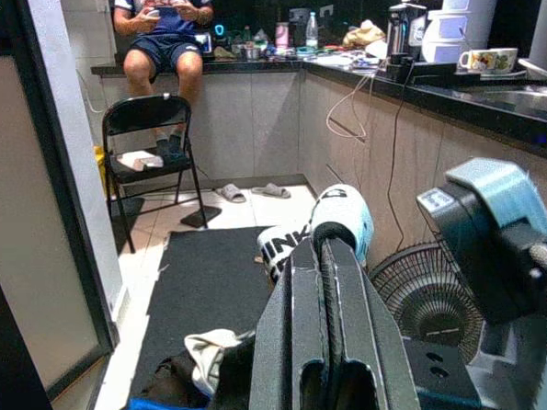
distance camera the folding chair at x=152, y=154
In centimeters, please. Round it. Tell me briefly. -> Roughly 167 cm from the viewpoint.
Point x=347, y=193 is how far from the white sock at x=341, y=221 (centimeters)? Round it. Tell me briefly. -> Around 3 cm, point to point.
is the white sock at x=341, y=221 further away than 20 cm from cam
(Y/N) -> N.
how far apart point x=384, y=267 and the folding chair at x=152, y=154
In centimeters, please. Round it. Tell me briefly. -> Best guess: 127 cm.
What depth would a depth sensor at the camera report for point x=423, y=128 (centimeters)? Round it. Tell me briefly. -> Point x=423, y=128 sits about 105 cm away.
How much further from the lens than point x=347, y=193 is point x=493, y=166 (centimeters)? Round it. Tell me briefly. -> Close to 3 cm.
